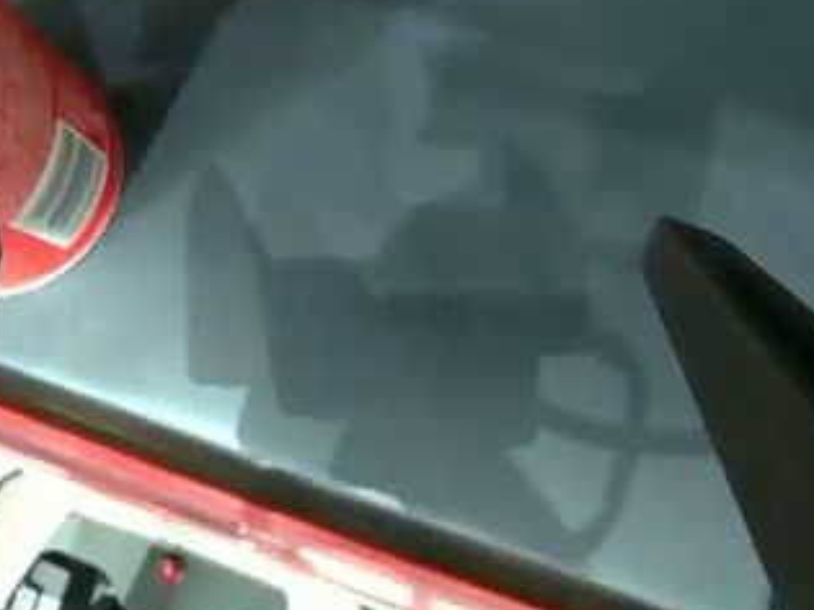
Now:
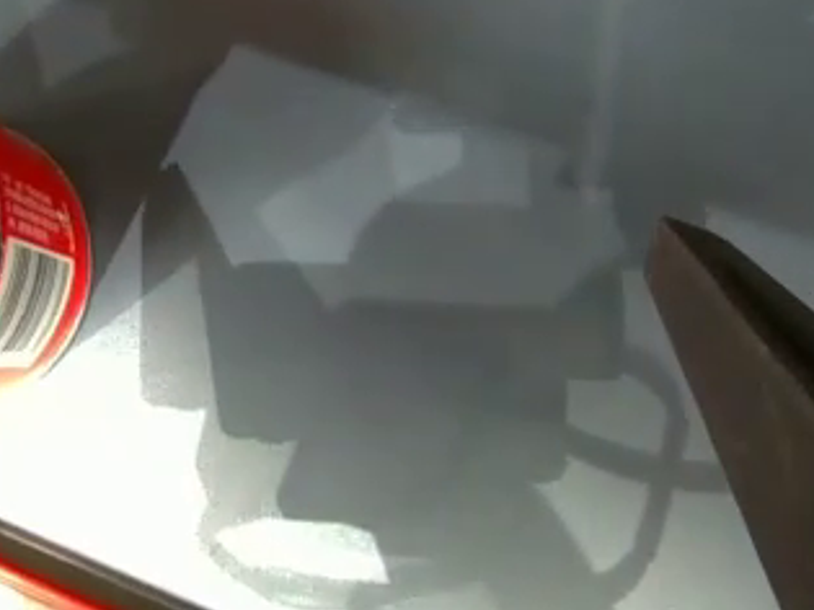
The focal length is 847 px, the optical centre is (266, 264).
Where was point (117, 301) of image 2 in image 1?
[148, 196]
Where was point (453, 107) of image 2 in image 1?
[435, 22]
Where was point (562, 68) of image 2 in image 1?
out of view
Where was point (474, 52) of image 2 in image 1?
out of view
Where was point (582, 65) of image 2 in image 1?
out of view
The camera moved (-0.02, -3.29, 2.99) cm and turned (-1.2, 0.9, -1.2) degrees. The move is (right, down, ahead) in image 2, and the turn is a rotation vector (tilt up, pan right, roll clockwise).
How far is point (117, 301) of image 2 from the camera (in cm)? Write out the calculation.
Same point in image 1: (148, 196)
Lens distortion: small
Corrected for the turn = (148, 196) rotated by (1.2, -0.9, 1.2) degrees = (136, 175)
Disparity in y = 175 - 301 = -126 px
Pixels from centre = 175 - 264 = -89 px
Depth = (focal length * move down - pixels from centre * move ahead) / disparity = (847 * (-3.29) - (-89) * 2.99) / (-126) = (-2786.63 - (-266.11)) / (-126) = -2520.52 / (-126) = 20.0 cm
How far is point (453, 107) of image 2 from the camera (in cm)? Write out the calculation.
Same point in image 1: (435, 22)
Lens distortion: small
Corrected for the turn = (435, 22) rotated by (1.2, -0.9, 1.2) degrees = (427, 7)
Disparity in y = 7 - 107 = -100 px
Pixels from centre = 7 - 264 = -257 px
Depth = (focal length * move down - pixels from centre * move ahead) / disparity = (847 * (-3.29) - (-257) * 2.99) / (-100) = (-2786.63 - (-768.43)) / (-100) = -2018.2 / (-100) = 20.2 cm
